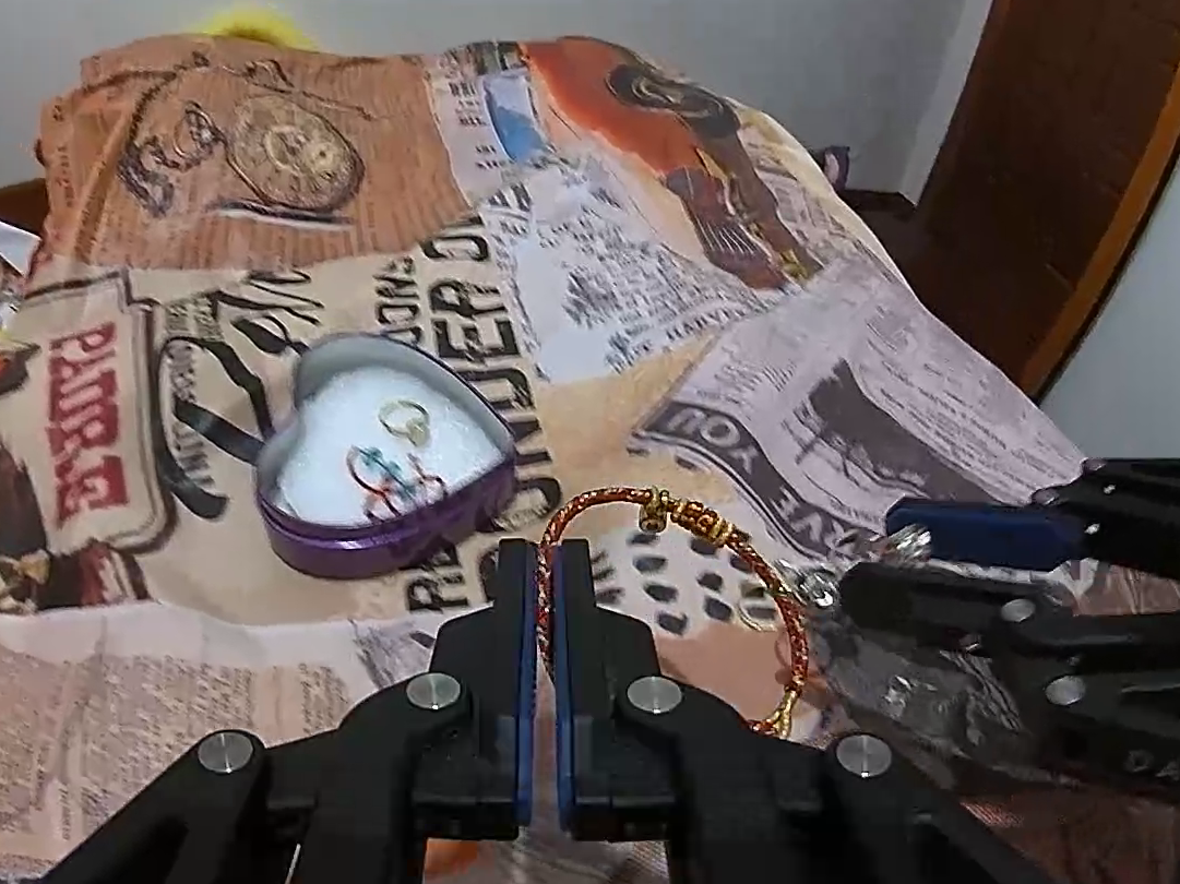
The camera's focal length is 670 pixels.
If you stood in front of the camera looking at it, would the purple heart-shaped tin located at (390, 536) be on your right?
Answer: Yes.
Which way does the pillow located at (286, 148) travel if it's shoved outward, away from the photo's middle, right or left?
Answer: Left.
